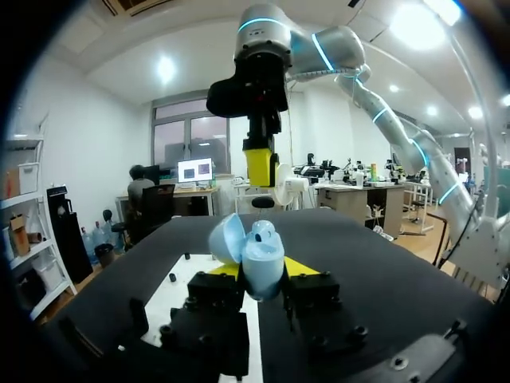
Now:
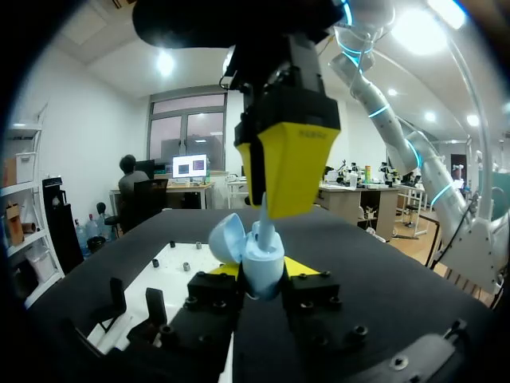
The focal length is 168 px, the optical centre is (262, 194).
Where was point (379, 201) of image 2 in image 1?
[386, 199]
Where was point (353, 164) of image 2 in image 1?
[358, 162]
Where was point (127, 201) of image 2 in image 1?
[134, 207]
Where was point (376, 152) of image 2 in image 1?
[381, 148]
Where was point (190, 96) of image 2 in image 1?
[192, 101]
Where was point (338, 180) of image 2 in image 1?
[344, 179]
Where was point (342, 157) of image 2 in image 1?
[347, 156]
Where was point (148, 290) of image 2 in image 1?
[173, 310]
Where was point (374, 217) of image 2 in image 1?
[381, 215]
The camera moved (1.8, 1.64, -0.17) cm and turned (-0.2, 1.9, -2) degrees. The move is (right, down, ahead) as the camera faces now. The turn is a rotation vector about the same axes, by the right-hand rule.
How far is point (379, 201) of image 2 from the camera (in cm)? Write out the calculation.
Same point in image 1: (386, 199)
Lens distortion: too large to triangulate
Depth by eye: about 148.1 cm
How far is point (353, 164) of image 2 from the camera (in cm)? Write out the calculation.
Same point in image 1: (358, 162)
Lens distortion: too large to triangulate
Depth by eye: about 215.4 cm
